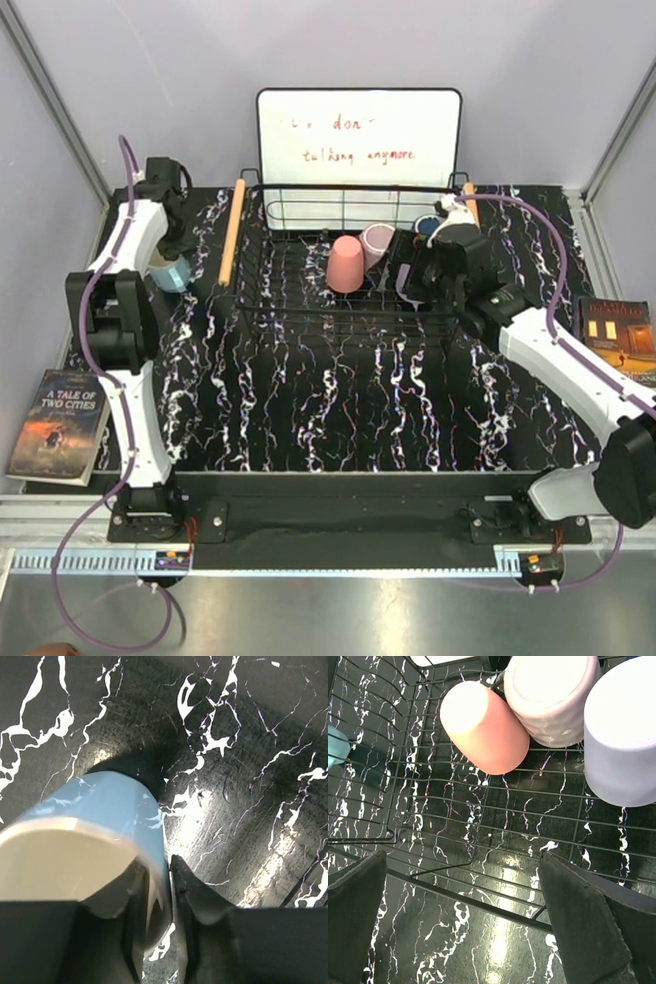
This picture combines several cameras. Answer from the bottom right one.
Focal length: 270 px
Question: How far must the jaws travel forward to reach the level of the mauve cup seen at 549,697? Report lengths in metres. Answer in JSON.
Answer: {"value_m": 0.153}

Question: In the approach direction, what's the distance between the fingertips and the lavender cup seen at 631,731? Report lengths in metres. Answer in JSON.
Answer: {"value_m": 0.063}

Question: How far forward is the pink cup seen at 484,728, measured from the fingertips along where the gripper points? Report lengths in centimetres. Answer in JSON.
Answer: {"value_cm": 14.8}

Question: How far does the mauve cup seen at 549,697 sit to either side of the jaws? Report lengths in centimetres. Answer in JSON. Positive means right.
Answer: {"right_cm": 7.8}

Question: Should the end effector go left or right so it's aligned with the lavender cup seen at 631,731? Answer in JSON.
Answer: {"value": "right"}

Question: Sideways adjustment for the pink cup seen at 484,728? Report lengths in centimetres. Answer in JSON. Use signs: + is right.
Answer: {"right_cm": 2.3}

